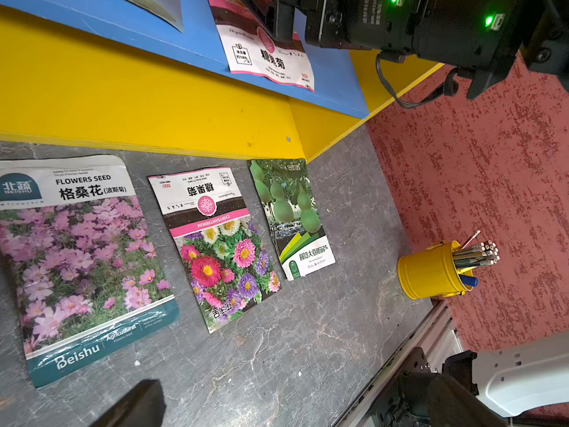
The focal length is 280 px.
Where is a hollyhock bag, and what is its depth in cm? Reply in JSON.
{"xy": [60, 209], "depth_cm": 24.1}
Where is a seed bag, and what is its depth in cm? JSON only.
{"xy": [233, 278], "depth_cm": 33.7}
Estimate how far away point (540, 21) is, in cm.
14.8
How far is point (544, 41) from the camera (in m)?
0.144
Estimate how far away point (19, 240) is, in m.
0.215
